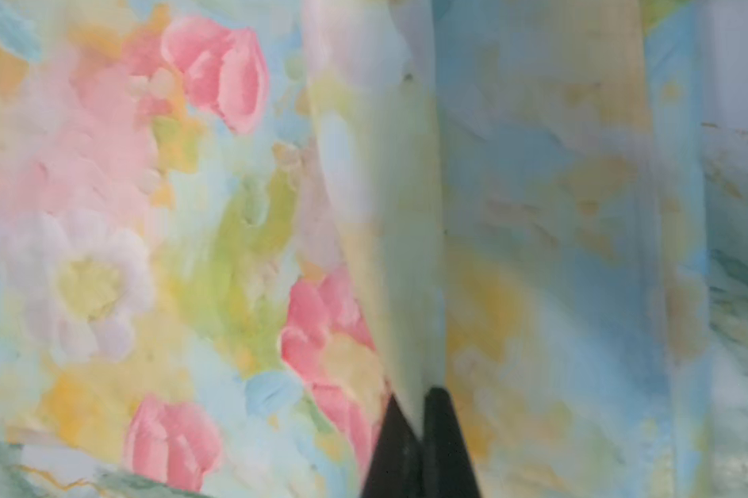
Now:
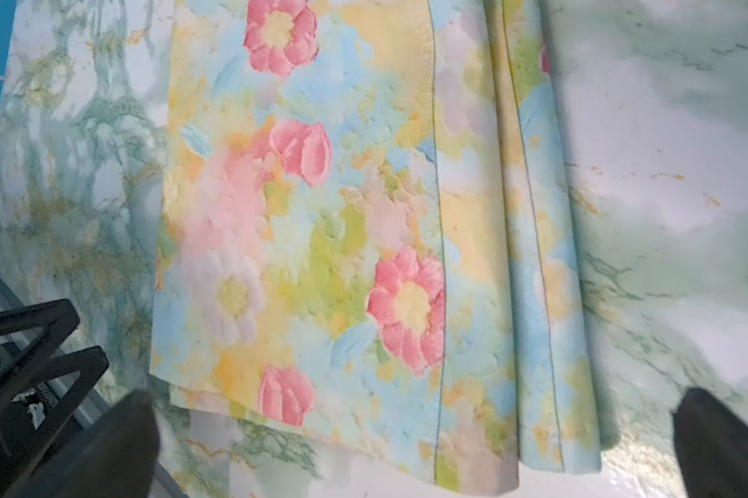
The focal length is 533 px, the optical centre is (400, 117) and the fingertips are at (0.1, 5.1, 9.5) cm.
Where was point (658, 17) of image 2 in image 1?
out of view
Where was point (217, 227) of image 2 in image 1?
[60, 178]
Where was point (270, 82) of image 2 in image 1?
out of view
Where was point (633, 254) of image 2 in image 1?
out of view
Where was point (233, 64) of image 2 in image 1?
out of view
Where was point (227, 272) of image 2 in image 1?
[79, 249]
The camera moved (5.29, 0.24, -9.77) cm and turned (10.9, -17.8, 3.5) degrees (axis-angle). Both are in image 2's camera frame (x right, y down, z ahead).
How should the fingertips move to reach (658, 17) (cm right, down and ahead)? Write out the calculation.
Same point in image 1: out of view, so can't triangulate
Depth by eye ≈ 18.8 cm
Right of the camera ≈ 9.1 cm
Down from the camera ≈ -3.3 cm
From the fingertips = (right, down, depth) − fingertips = (9.1, -3.3, 18.8) − (0.1, 5.1, 9.5) = (9.0, -8.4, 9.3) cm
Between the fingers? no
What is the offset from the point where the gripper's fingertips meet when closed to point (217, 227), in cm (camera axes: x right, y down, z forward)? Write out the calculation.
Same point in image 1: (60, 178)
Lens distortion: small, but non-square pixels can throw off triangulation
Depth by eye ≈ 27.7 cm
Right of the camera ≈ -9.6 cm
Down from the camera ≈ 5.3 cm
From the fingertips = (right, down, depth) − fingertips = (-9.6, 5.3, 27.7) − (0.1, 5.1, 9.5) = (-9.7, 0.2, 18.2) cm
Between the fingers? no
